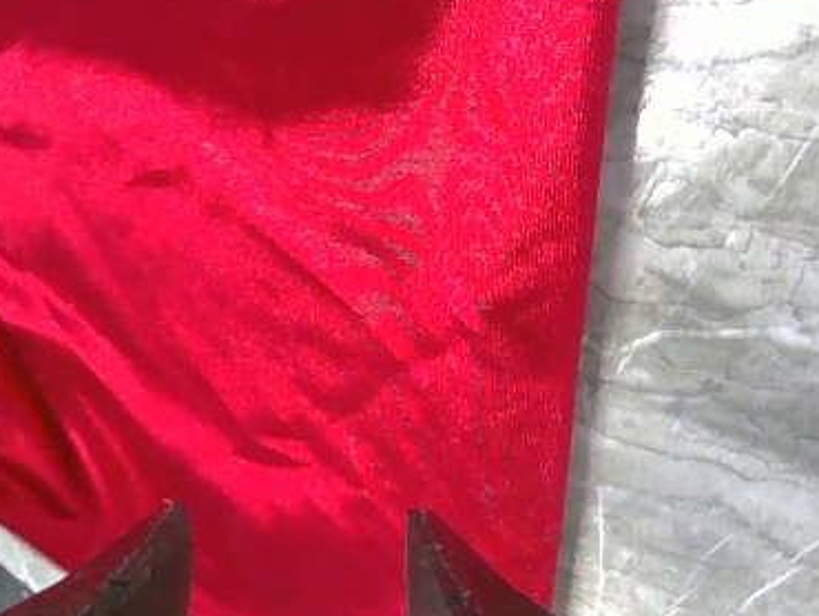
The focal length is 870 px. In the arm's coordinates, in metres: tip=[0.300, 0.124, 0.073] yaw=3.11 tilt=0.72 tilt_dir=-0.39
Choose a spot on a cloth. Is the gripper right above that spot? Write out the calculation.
Cloth: at (255, 156)
Going straight down, the gripper lands at: (473, 385)
Offset right in the image ≈ -0.059 m
Offset up in the image ≈ 0.037 m
Image right, in the arm's axes = (cos(yaw), sin(yaw)) = (cos(3.11), sin(3.11)) = (-1.000, 0.032)
Image up, in the arm's axes = (-sin(yaw), cos(yaw)) = (-0.032, -1.000)
Move = offset right * image right + offset up * image up = -0.059 * (-1.000, 0.032) + 0.037 * (-0.032, -1.000) = (0.058, -0.039) m
New position = tip + move = (0.300, 0.124) + (0.058, -0.039) = (0.358, 0.085) m
Distance to move = sqrt(0.058^2 + (-0.039)^2) = 0.070 m
Lined up (within 0.02 m)? 0.070 >= 0.02, so no
